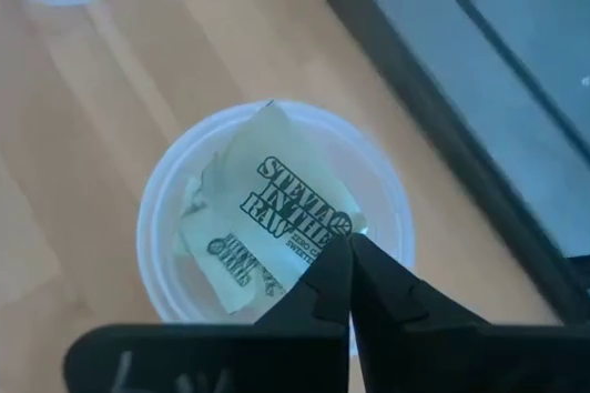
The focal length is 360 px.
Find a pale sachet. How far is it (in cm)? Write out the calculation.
Pixel: (273, 190)
Edge pixels: (234, 233), (323, 160)
Apparent size = √((323 - 234)² + (233 - 160)²) = 115 px
Physical size ≈ 3.8 cm
Distance = focal length · physical size / apparent size = 360 · 3.8 / 115 = 11.9 cm
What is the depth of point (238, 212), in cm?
12.0
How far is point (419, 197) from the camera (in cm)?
24.7
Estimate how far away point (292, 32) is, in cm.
26.1
